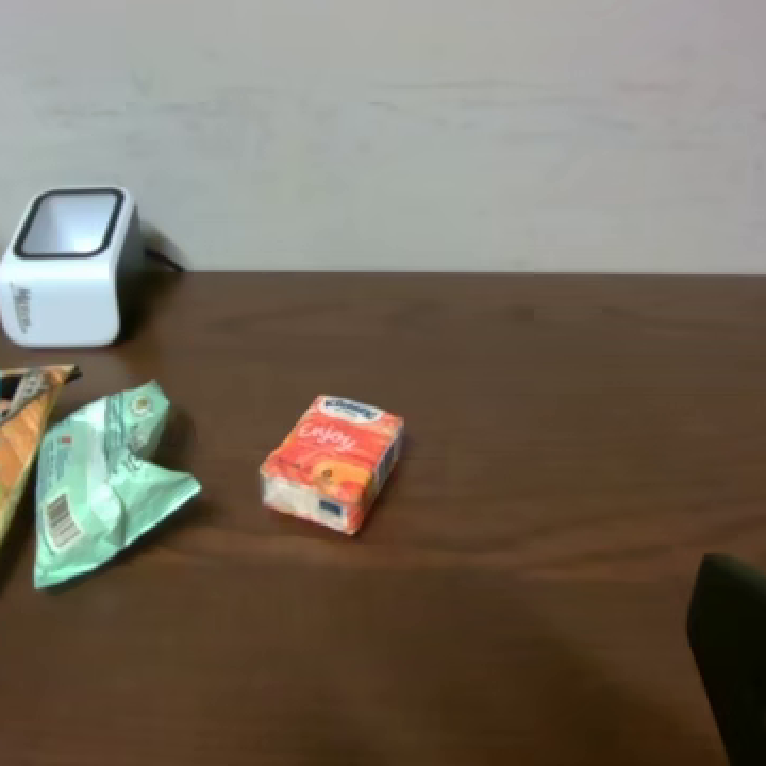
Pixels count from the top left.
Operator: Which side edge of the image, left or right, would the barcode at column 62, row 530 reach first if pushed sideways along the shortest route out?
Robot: left
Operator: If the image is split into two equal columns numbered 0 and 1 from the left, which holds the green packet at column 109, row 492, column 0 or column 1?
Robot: column 0
